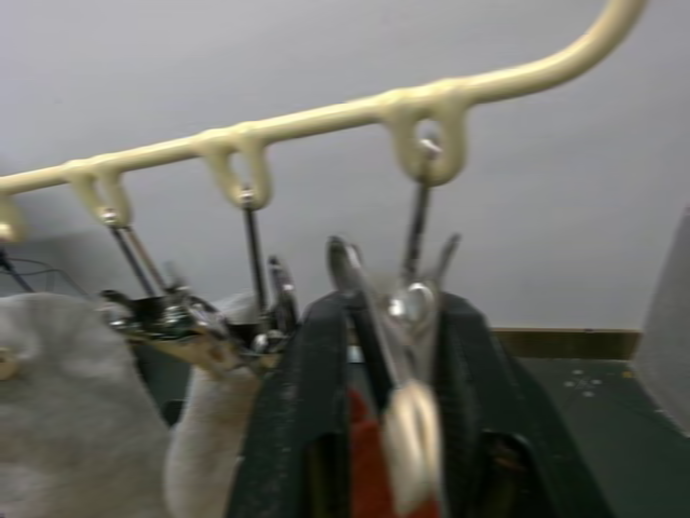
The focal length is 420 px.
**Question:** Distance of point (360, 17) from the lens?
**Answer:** 0.709 metres.

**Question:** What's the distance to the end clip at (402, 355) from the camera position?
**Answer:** 0.078 metres.

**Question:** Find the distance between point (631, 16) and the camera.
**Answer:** 0.088 metres.

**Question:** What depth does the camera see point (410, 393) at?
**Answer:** 0.074 metres.

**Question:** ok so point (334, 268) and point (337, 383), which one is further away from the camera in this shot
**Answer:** Point (334, 268).

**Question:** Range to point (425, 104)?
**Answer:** 0.100 metres.

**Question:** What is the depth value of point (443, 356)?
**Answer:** 0.077 metres.

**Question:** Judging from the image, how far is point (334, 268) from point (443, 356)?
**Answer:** 0.037 metres.

